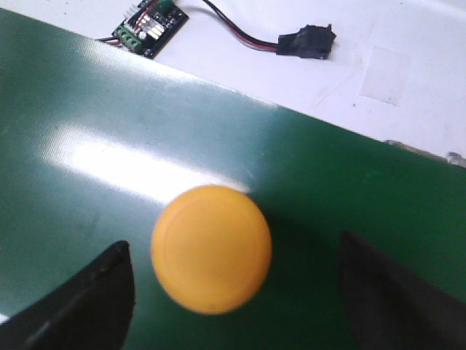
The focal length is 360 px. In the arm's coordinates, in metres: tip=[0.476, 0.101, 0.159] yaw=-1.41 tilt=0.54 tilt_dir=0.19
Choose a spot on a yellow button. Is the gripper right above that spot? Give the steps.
Yellow button: at (211, 251)
Spot straight below the gripper: (239, 264)
Offset right in the picture ~ -0.008 m
Offset up in the picture ~ 0.004 m
Picture right, in the arm's axes = (cos(yaw), sin(yaw)) = (cos(-1.41), sin(-1.41)) = (0.160, -0.987)
Picture up, in the arm's axes = (-sin(yaw), cos(yaw)) = (0.987, 0.160)
Move = offset right * picture right + offset up * picture up = -0.008 * (0.160, -0.987) + 0.004 * (0.987, 0.160) = (0.003, 0.009) m
New position = tip + move = (0.476, 0.101) + (0.003, 0.009) = (0.479, 0.110) m
Length of the move = sqrt(0.003**2 + 0.009**2) = 0.009 m
Lined up (within 0.02 m)? 0.009 < 0.02, so yes
